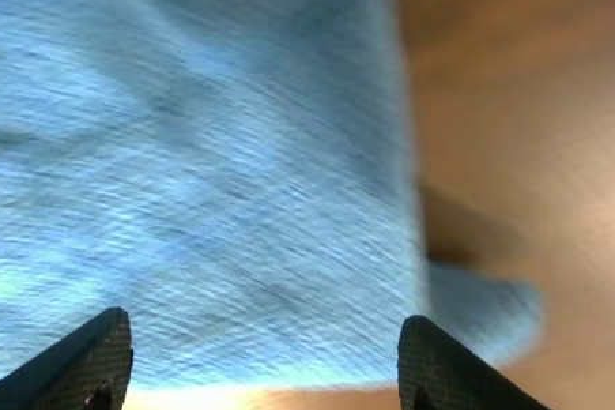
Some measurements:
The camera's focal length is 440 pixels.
**Question:** Fingertips: closer than 20 cm to the blue cloth located at (121, 139)?
**Answer:** Yep

